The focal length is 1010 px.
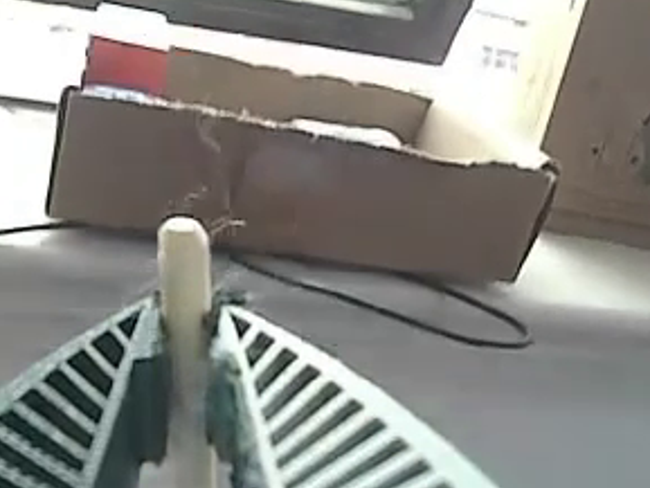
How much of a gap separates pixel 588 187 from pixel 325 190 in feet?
0.576

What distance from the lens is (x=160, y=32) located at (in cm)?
40.7

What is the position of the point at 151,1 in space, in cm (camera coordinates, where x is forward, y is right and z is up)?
(71.8, -12.5, 17.6)

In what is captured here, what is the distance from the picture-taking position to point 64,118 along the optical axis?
33.9 cm

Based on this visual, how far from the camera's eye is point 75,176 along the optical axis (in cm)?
35.1

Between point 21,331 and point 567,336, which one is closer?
point 21,331

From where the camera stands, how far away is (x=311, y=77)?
0.467 metres

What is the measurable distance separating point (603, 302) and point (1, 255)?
0.245 m

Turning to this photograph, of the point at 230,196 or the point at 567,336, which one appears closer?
the point at 230,196

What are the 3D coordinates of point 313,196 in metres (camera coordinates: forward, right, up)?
(0.371, -0.004, 0.017)

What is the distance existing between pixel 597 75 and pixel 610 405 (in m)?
0.148

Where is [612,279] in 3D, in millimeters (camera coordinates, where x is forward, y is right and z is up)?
(465, 126, -15)

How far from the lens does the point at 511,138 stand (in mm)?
430

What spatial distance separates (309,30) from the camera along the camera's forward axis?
30.07 inches

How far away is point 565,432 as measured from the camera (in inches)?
18.62

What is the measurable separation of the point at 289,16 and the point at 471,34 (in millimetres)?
163

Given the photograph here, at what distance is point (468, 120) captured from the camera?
0.461m

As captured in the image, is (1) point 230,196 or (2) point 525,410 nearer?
(1) point 230,196

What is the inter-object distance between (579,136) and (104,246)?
0.782 ft

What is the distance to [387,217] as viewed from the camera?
1.249 feet

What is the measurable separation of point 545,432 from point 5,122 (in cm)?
28.3
